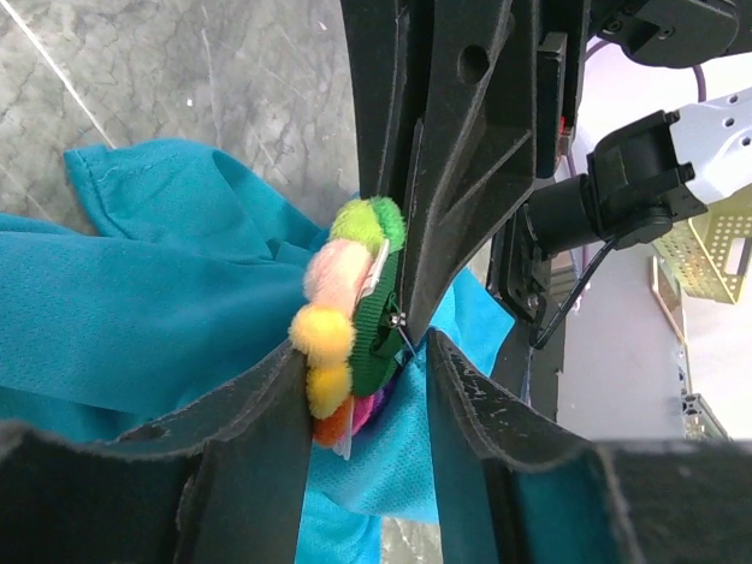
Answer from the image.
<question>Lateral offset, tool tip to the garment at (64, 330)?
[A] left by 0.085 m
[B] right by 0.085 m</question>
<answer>A</answer>
